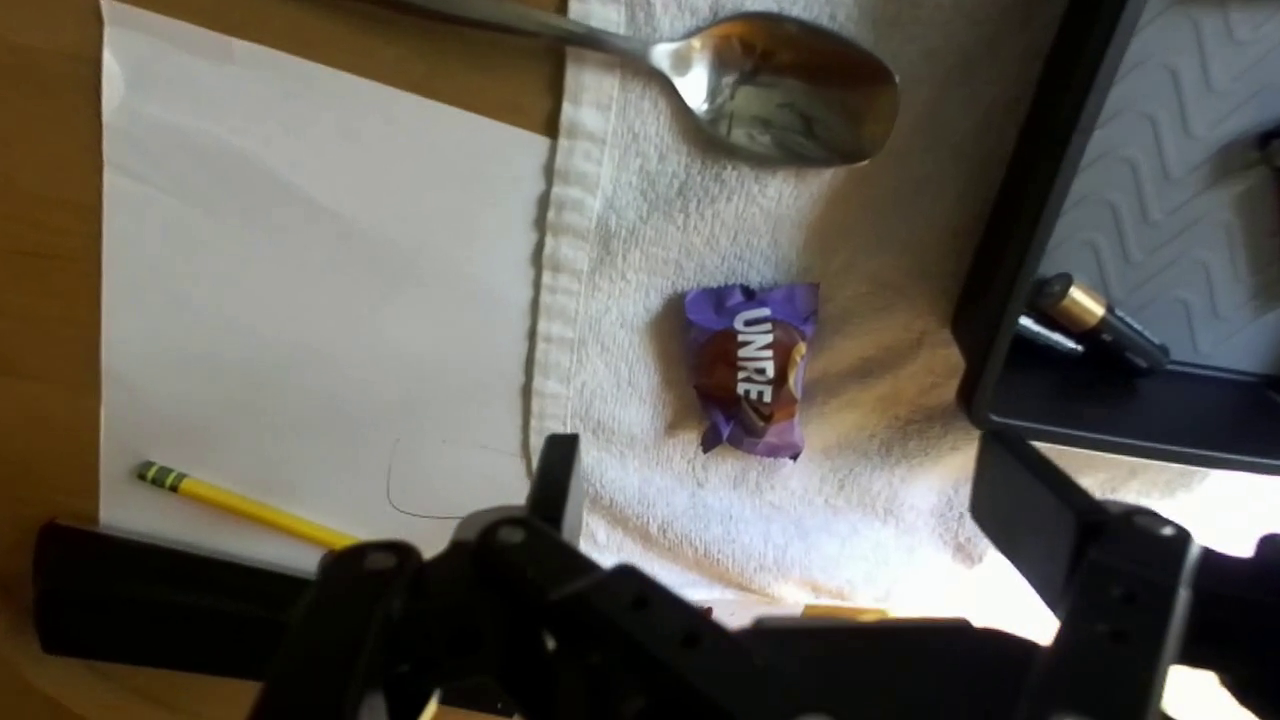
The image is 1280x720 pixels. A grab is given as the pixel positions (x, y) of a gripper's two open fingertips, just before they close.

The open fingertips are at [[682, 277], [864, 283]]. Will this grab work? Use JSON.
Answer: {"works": false, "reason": "slips"}

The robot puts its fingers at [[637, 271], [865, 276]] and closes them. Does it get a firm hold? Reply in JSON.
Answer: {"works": false, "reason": "slips"}

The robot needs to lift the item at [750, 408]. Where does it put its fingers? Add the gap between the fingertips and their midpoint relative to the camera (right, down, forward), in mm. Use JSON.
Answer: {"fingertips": [[652, 366], [824, 374]], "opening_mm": 59, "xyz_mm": [32, 2, 251]}

